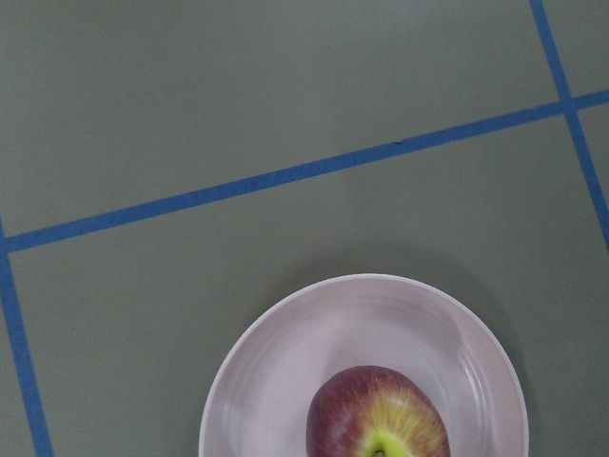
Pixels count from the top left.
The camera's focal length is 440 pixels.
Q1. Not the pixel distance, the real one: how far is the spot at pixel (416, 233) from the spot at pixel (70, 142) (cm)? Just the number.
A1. 23.6

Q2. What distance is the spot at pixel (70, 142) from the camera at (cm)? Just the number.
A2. 28.4

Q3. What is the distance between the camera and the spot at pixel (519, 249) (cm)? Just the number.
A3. 31.2

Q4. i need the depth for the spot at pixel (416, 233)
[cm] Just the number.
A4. 30.4

